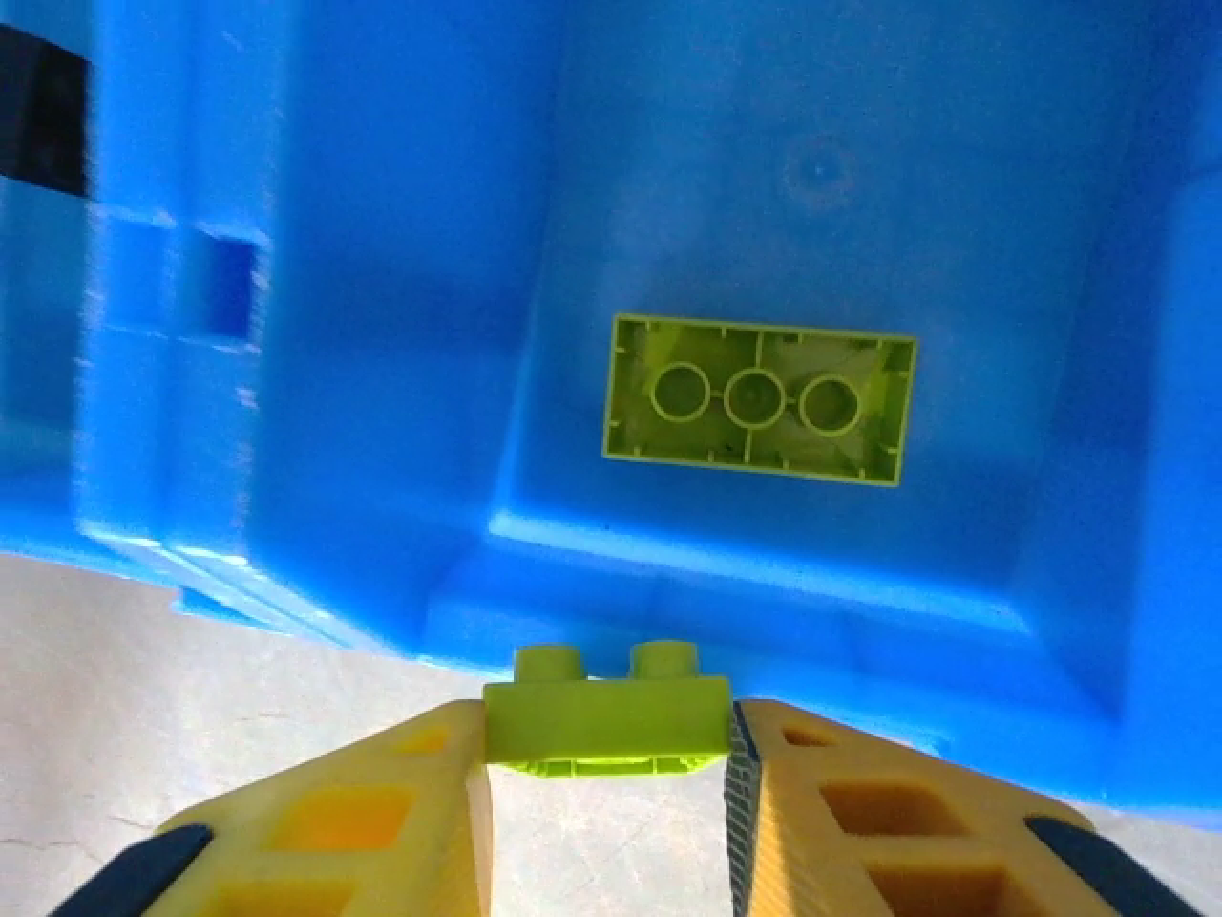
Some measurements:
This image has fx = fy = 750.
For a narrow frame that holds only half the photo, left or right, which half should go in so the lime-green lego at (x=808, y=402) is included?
right
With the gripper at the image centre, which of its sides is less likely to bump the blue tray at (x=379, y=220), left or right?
right
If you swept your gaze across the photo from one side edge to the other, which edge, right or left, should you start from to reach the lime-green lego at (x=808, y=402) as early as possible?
right
